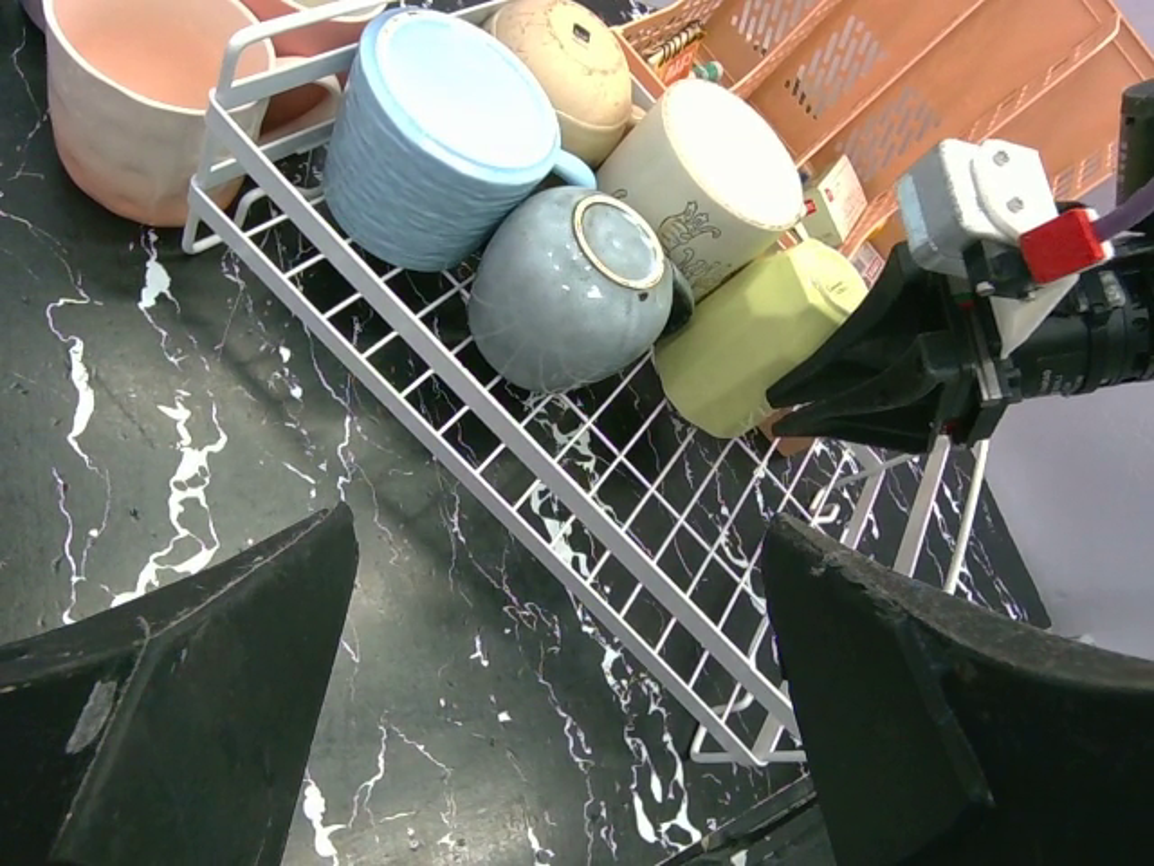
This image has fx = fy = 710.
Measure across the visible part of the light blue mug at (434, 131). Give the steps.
Physical size ≈ 11.7 cm
Edge pixels: (327, 196), (530, 75)
Apparent size = sqrt((530 - 327)^2 + (196 - 75)^2) = 236 px
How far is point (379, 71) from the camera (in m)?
0.299
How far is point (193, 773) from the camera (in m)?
0.086
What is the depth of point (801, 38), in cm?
64.8
